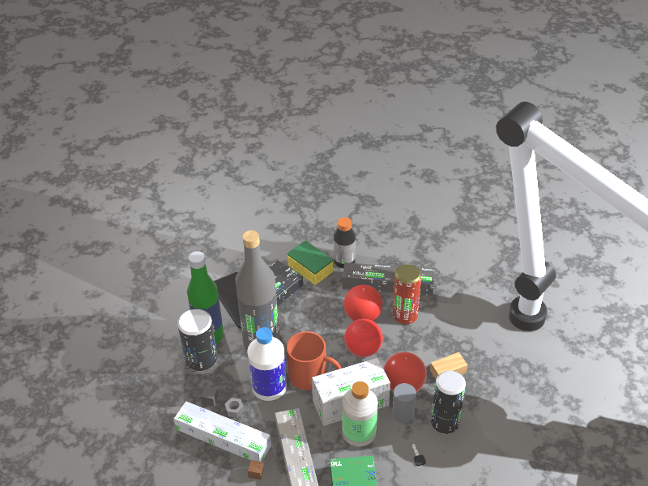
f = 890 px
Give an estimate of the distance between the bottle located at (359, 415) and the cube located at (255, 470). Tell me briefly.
I get 21 cm.
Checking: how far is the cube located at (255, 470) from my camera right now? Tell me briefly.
Roughly 160 cm from the viewpoint.
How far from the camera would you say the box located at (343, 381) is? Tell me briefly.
Estimated at 167 cm.
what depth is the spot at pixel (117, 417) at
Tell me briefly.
Roughly 171 cm from the viewpoint.
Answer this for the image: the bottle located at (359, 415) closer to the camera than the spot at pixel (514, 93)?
Yep.
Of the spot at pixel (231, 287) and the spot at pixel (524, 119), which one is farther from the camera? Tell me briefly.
Looks like the spot at pixel (231, 287).
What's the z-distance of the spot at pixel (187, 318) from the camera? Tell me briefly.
That's 172 cm.
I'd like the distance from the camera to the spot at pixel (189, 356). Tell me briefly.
About 175 cm from the camera.
